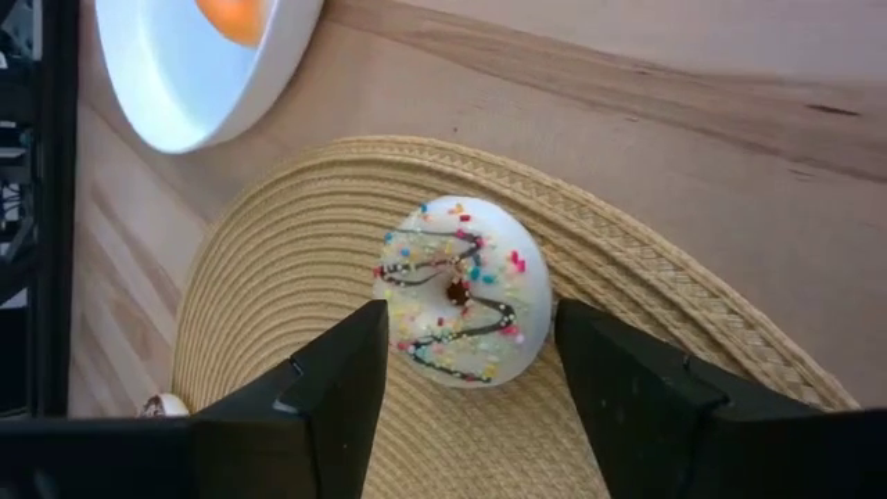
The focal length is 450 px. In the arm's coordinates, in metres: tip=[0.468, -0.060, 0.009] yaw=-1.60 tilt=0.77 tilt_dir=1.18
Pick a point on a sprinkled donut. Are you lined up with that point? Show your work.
Sprinkled donut: at (463, 286)
Where the gripper would land if lowered vertically: (484, 323)
Offset right in the picture ≈ -0.001 m
Offset up in the picture ≈ 0.010 m
Picture right, in the arm's axes = (cos(yaw), sin(yaw)) = (cos(-1.60), sin(-1.60)) = (-0.029, -1.000)
Picture up, in the arm's axes = (-sin(yaw), cos(yaw)) = (1.000, -0.029)
Move = offset right · picture right + offset up · picture up = -0.001 · (-0.029, -1.000) + 0.010 · (1.000, -0.029) = (0.010, 0.001) m
New position = tip + move = (0.468, -0.060) + (0.010, 0.001) = (0.478, -0.059) m
Length of the move = √(0.010² + 0.001²) = 0.010 m
Lined up (within 0.02 m)? 0.010 < 0.02, so yes
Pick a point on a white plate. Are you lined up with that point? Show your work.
White plate: at (198, 83)
Where the gripper would land if lowered vertically: (484, 323)
Offset right in the picture ≈ -0.178 m
Offset up in the picture ≈ 0.086 m
Picture right, in the arm's axes = (cos(yaw), sin(yaw)) = (cos(-1.60), sin(-1.60)) = (-0.029, -1.000)
Picture up, in the arm's axes = (-sin(yaw), cos(yaw)) = (1.000, -0.029)
Move = offset right · picture right + offset up · picture up = -0.178 · (-0.029, -1.000) + 0.086 · (1.000, -0.029) = (0.091, 0.176) m
New position = tip + move = (0.468, -0.060) + (0.091, 0.176) = (0.559, 0.116) m
Length of the move = √(0.091² + 0.176²) = 0.198 m
Lined up (within 0.02 m)? 0.198 ≥ 0.02, so no
